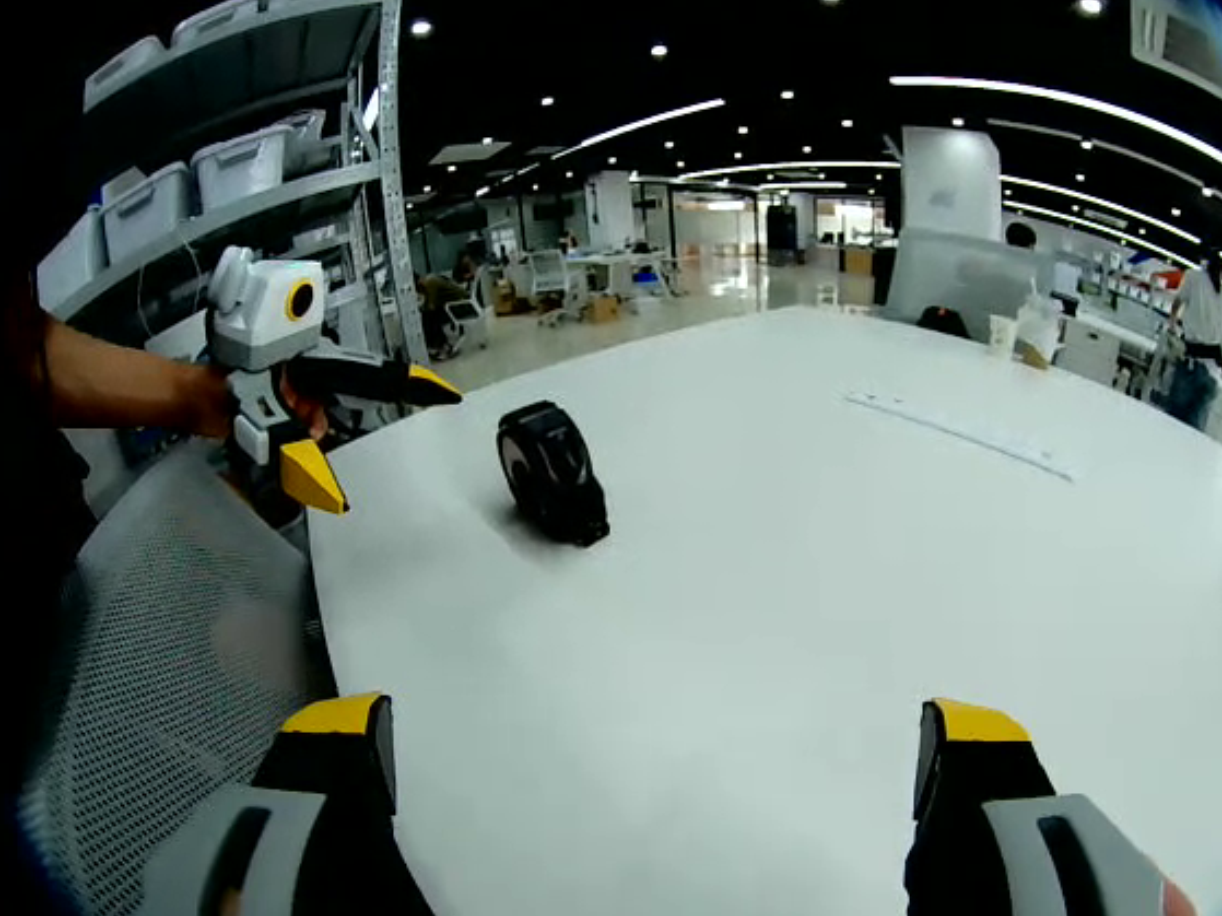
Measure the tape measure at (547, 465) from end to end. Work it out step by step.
Real size ≈ 10.1 cm
Edge pixels: (526, 407), (576, 543)
Apparent size = √((576 - 526)² + (543 - 407)²) = 145 px
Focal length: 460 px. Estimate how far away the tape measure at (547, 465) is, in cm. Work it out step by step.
Depth = focal length × real size / apparent size = 460 × 10.1 / 145 = 32.0 cm
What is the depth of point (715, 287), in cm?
475.3
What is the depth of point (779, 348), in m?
0.729
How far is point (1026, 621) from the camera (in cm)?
20.8
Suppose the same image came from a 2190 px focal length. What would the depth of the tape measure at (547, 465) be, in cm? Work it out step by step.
Depth = focal length × real size / apparent size = 2190 × 10.1 / 145 = 152.5 cm
